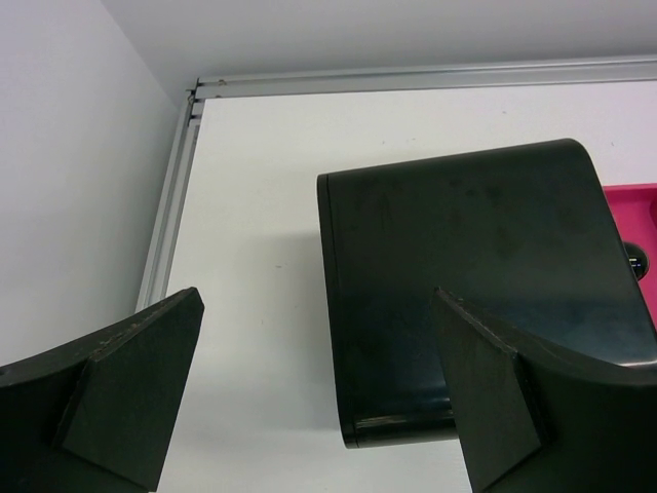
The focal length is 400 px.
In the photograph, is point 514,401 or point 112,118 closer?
point 514,401

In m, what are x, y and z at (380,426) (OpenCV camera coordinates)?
(0.028, 0.106, 0.236)

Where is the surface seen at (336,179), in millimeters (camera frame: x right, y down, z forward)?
(3, -49, 289)

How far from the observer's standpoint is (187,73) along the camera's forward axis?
60.0 cm

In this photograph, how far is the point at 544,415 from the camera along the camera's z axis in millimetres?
71

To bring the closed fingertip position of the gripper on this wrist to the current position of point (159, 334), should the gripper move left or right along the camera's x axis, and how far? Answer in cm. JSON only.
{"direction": "left", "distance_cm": 4.3}

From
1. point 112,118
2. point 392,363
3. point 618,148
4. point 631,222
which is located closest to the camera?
point 392,363

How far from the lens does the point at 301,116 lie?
0.539m

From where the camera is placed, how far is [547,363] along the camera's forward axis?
78 millimetres

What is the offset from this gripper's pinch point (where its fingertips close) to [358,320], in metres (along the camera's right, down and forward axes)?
(0.023, 0.027, 0.101)

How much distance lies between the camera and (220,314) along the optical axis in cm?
45.7

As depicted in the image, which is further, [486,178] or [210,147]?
[210,147]

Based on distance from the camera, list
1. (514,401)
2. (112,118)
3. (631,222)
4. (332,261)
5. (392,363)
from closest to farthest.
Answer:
1. (514,401)
2. (392,363)
3. (332,261)
4. (631,222)
5. (112,118)

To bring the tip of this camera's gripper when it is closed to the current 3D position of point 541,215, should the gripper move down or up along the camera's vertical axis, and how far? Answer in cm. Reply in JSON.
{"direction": "up", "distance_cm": 3.9}

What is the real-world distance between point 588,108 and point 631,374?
52.9cm

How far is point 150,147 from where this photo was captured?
23.58 inches

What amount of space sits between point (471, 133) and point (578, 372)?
0.473 meters

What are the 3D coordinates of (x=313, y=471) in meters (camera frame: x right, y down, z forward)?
(-0.018, 0.218, 0.388)

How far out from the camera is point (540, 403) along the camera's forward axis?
0.072 meters

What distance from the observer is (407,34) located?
0.515 meters

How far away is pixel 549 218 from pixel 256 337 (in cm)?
31.3

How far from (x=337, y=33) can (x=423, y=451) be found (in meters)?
0.499

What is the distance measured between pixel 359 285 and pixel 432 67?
40.7 centimetres

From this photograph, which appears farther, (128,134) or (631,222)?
(128,134)

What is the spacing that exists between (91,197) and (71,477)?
48.5 centimetres

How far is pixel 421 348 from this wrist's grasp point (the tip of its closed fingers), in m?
0.116

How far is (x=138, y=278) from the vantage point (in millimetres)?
574
